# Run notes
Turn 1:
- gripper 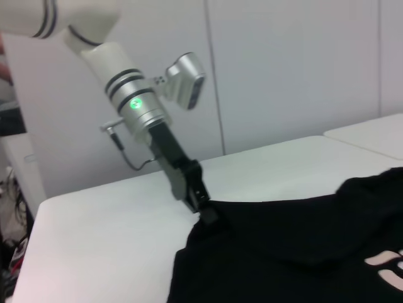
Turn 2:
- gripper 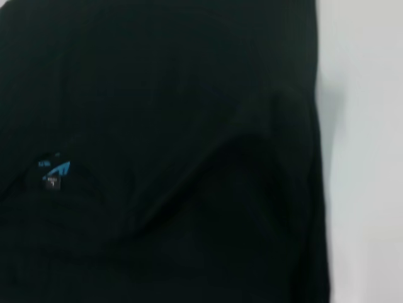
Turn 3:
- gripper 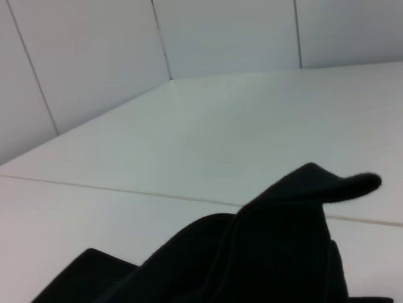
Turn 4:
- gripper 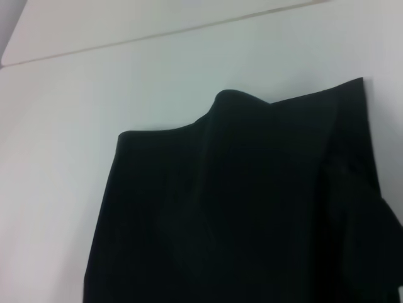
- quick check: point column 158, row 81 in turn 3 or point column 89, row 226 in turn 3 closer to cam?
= point column 89, row 226 in turn 3
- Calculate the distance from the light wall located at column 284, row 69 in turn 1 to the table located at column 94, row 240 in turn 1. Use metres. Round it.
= 0.55
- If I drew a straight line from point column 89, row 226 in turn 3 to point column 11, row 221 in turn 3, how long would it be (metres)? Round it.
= 0.13
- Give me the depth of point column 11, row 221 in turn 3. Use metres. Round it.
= 0.51
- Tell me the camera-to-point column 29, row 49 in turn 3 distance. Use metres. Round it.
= 0.80
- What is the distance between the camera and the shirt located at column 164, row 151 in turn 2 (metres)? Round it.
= 0.33
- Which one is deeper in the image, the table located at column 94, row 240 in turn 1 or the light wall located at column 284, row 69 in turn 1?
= light wall
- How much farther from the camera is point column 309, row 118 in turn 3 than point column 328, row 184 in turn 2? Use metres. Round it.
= 0.36
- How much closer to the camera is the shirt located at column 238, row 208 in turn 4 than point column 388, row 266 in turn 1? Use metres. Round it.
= 0.07
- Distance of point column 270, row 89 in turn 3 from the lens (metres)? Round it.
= 0.83
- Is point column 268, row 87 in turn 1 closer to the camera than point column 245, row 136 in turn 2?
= No
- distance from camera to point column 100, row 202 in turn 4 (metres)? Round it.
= 0.43
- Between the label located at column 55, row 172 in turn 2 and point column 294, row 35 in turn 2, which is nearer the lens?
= point column 294, row 35 in turn 2
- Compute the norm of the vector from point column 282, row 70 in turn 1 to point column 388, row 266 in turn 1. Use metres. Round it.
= 0.56
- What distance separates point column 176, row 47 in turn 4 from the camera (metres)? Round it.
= 0.46
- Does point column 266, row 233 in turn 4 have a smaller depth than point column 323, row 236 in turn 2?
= No
